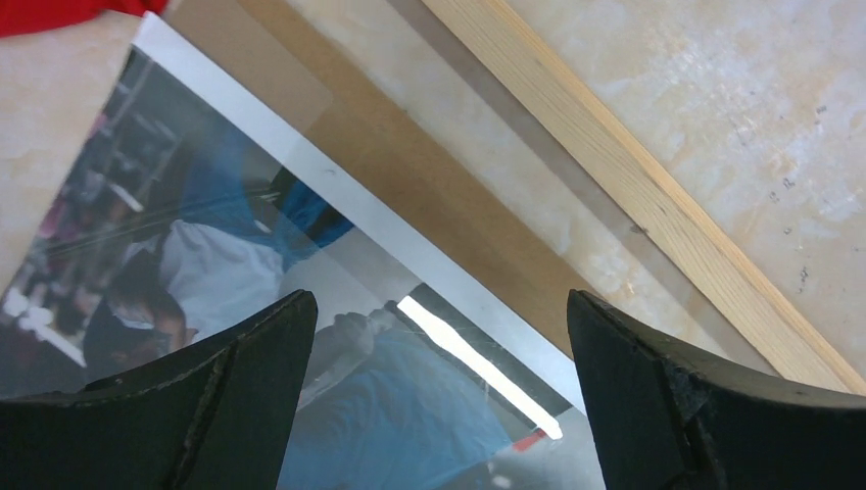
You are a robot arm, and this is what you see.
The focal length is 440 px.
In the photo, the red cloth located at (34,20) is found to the left of the gripper.
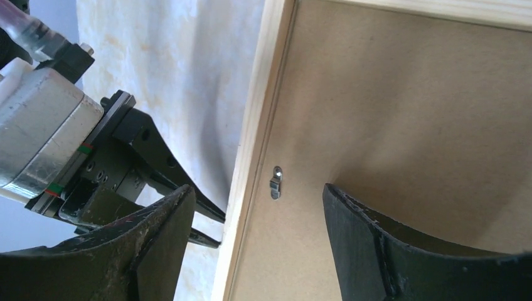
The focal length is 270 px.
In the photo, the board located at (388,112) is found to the right of the gripper.
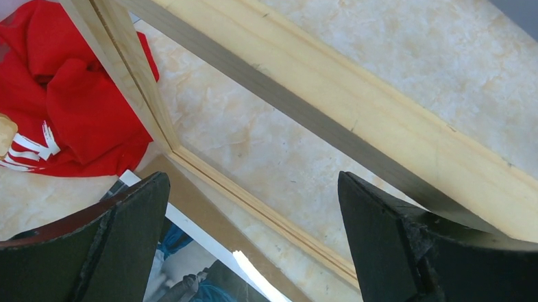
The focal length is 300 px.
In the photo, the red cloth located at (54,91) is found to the left of the gripper.
